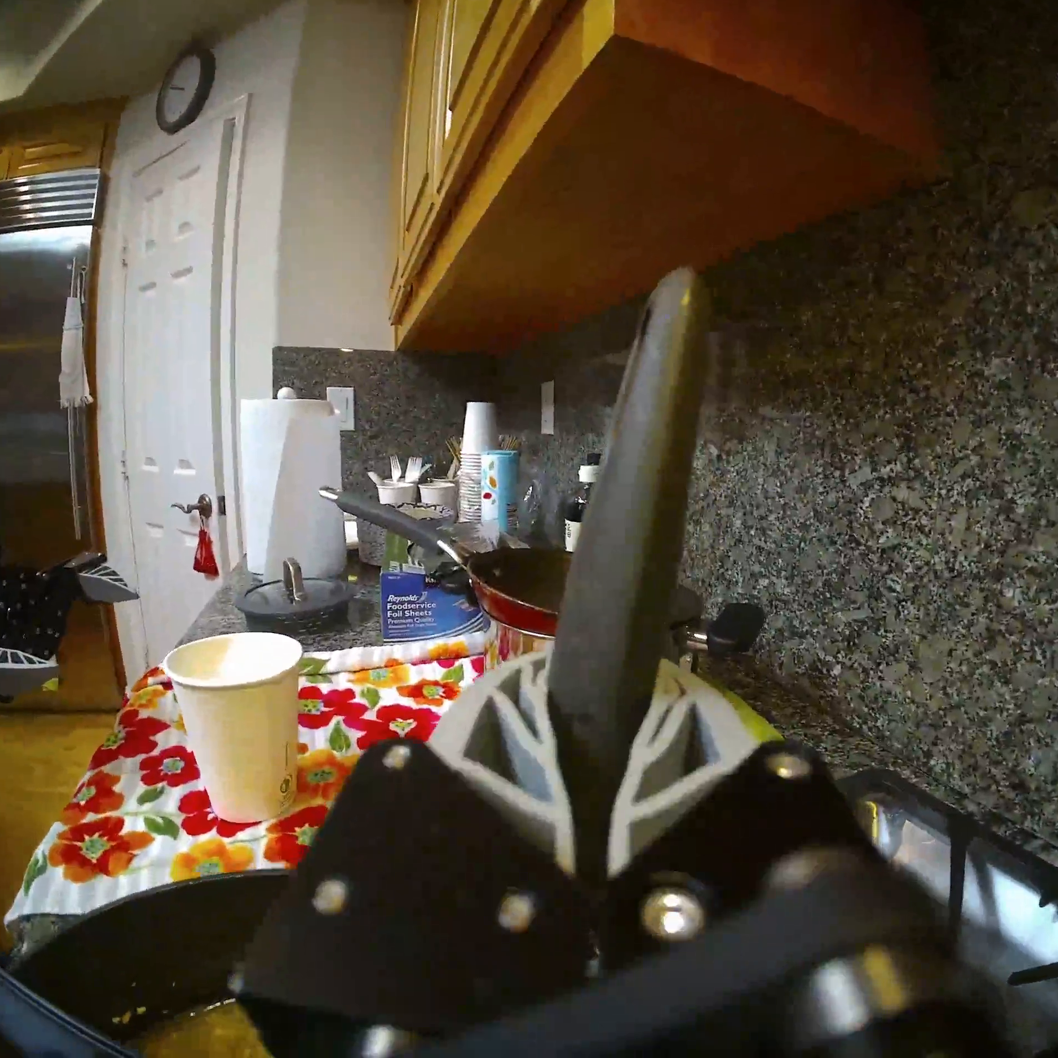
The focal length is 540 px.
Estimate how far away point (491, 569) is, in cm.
51.5
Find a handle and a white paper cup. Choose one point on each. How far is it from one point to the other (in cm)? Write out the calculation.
Handle: at (379, 514), depth ≈ 52.7 cm
White paper cup: at (237, 682), depth ≈ 29.3 cm
Gap across the image ≈ 9.4 cm
Depth gap = 52.7 - 29.3 = 23.4 cm
Straight-line distance = √(gap across the image² + depth gap²) = √(9.4² + 23.4²) = 25.2 cm
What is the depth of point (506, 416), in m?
1.464
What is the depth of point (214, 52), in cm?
134.3
